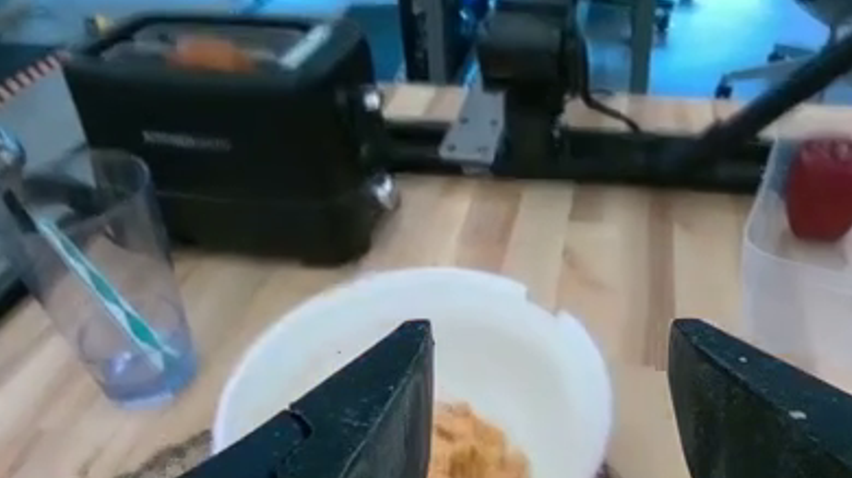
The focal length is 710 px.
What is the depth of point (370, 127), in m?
0.567
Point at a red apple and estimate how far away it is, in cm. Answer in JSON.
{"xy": [833, 175], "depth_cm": 52.9}
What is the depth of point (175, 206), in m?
0.564
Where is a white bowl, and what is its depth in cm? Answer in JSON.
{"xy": [516, 361], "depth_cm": 39.8}
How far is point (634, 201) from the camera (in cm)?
63.5
